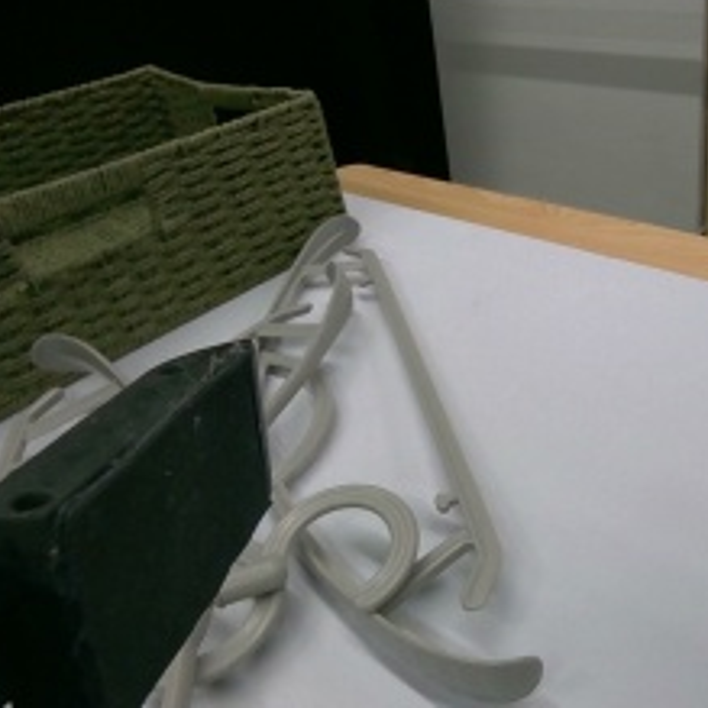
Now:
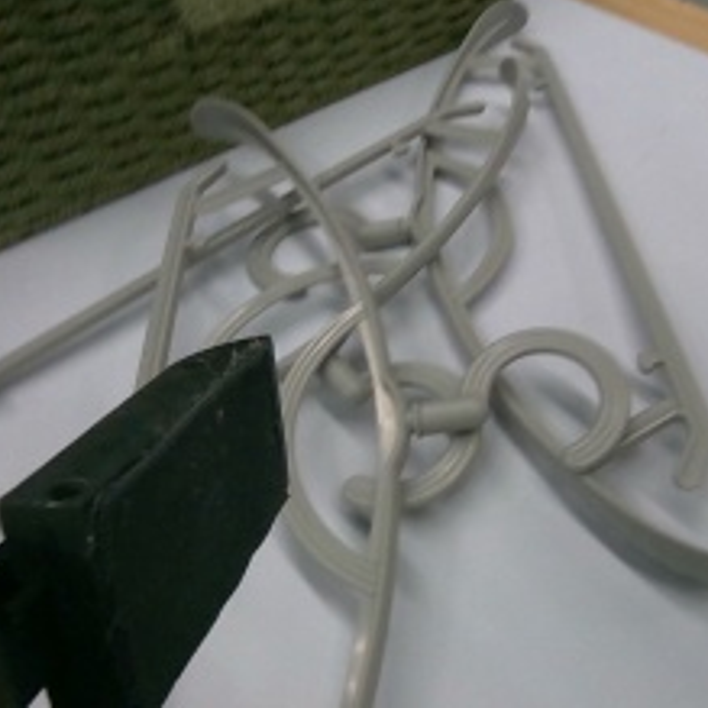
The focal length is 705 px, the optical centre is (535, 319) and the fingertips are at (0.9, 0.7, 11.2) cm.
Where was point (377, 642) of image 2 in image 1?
out of view
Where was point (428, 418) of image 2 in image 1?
[233, 585]
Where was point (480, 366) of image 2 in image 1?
[280, 529]
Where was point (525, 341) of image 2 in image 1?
[323, 500]
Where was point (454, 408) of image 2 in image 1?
[254, 572]
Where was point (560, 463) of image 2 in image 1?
[355, 607]
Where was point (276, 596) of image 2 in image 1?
out of view
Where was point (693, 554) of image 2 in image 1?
[470, 668]
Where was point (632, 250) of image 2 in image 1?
[437, 406]
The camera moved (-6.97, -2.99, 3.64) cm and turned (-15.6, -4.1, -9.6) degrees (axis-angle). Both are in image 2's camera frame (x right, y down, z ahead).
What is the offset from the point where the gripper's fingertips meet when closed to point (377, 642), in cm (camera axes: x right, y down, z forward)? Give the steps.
In image 1: out of view, so can't triangulate
Depth by eye ≈ 22.8 cm
Right of the camera = (x - centre x) * depth / focal length = (377 - 535) * 22.8 / 705 = -5.1 cm
Down from the camera = (y - centre y) * depth / focal length = (642 - 319) * 22.8 / 705 = 10.4 cm
Offset = (right, down, depth) - fingertips = (-5.1, 10.4, 22.8) - (0.9, 0.7, 11.2) = (-6.0, 9.7, 11.6) cm
If I closed now, would that point be between the fingertips? no
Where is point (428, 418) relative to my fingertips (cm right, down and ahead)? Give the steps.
In image 1: (233, 585)
Lens distortion: small
Without the rotation = (233, 585) rotated by (15.6, 4.1, 9.6) degrees = (283, 333)
Shift in x = 283 - 428 = -145 px
Pixels from centre = 283 - 535 = -252 px
Depth = (focal length * move right - pixels from centre * move ahead) / shift = (705 * (-6.97) - (-252) * 3.64) / (-145) = (-4913.85 - (-917.28)) / (-145) = -3996.57 / (-145) = 27.6 cm
Right of the camera = (x - centre x) * depth / focal length = (428 - 535) * 27.6 / 705 = -4.2 cm
Down from the camera = (y - centre y) * depth / focal length = (418 - 319) * 27.6 / 705 = 3.9 cm
Offset = (right, down, depth) - fingertips = (-4.2, 3.9, 27.6) - (0.9, 0.7, 11.2) = (-5.1, 3.2, 16.4) cm
If I closed now, would that point be between the fingertips? no
